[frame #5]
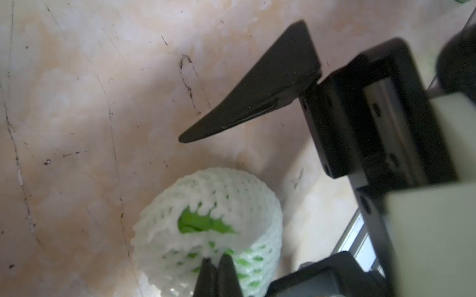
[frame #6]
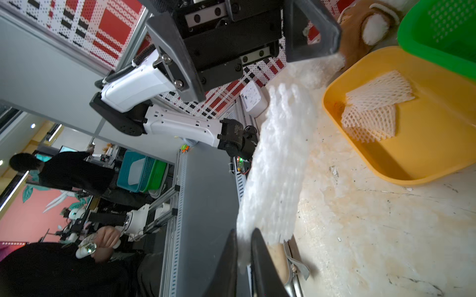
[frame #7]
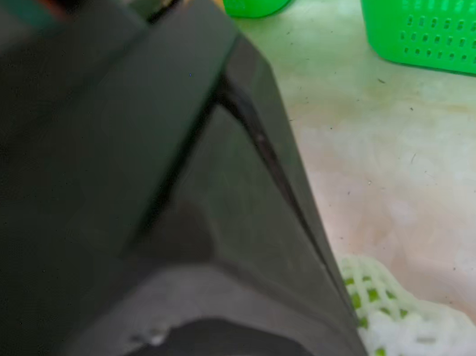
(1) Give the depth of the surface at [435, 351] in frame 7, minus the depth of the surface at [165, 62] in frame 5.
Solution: -0.082m
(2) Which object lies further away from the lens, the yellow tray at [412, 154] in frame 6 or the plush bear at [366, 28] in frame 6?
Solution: The plush bear
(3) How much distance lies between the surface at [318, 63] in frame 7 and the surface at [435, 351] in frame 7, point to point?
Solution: Roughly 0.231m
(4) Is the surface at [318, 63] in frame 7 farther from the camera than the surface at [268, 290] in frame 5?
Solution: Yep
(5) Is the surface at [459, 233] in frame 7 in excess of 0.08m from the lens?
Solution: Yep
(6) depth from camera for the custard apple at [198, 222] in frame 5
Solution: Roughly 0.095m
